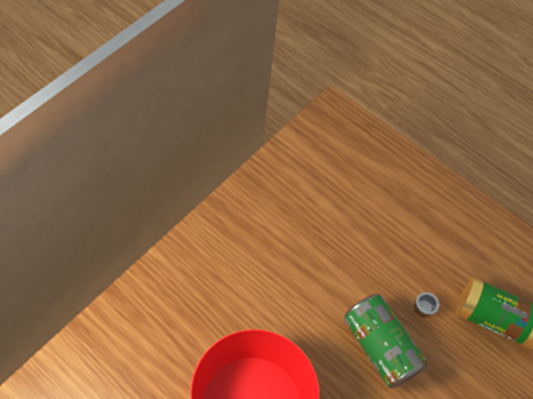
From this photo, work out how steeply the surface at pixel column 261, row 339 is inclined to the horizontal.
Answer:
about 84 degrees
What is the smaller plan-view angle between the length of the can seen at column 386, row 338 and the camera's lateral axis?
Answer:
about 60 degrees
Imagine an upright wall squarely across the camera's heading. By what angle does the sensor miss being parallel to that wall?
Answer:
about 61 degrees
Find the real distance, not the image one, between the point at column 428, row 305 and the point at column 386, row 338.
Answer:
about 5.0 in
